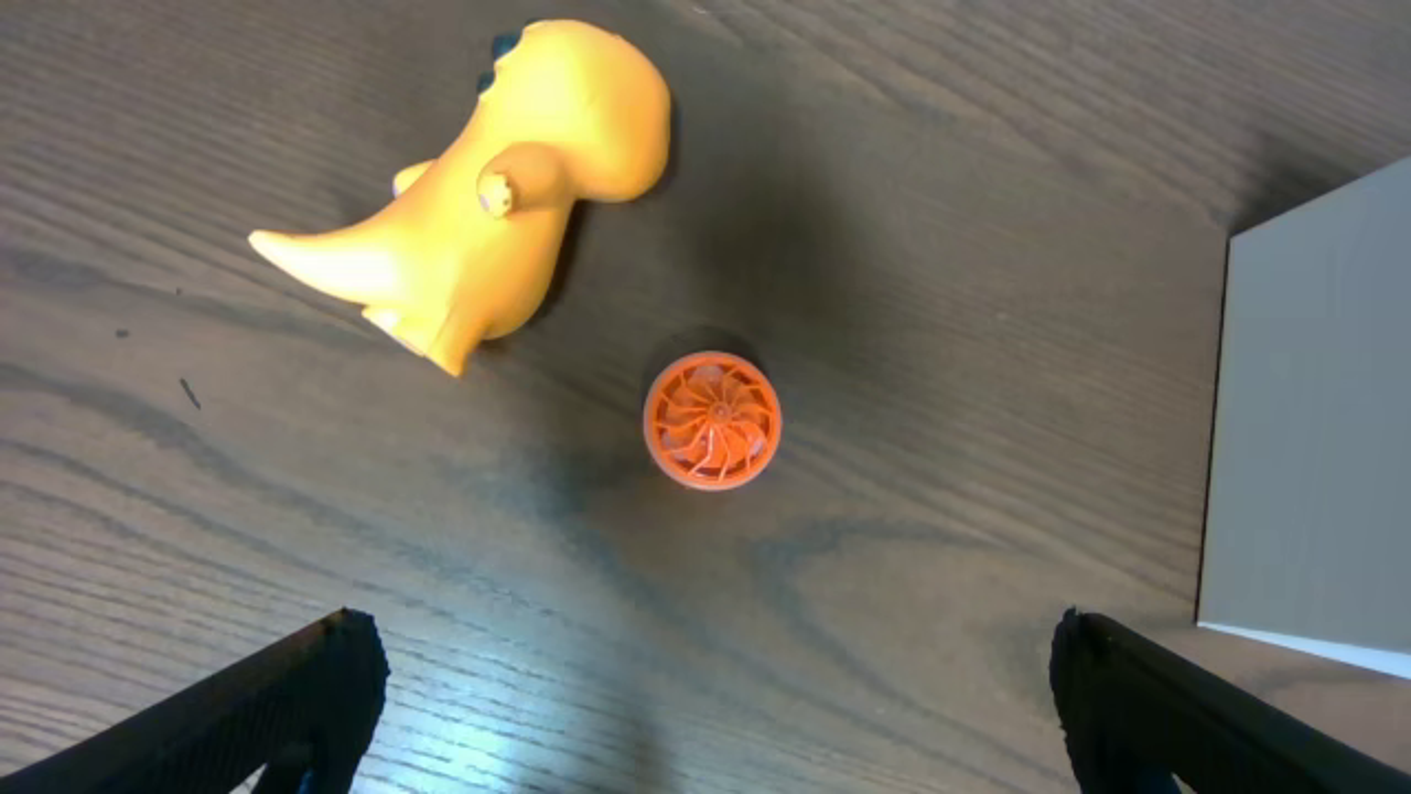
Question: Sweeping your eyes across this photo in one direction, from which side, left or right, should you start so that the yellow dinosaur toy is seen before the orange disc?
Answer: left

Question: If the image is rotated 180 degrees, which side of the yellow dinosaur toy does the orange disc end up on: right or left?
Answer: left

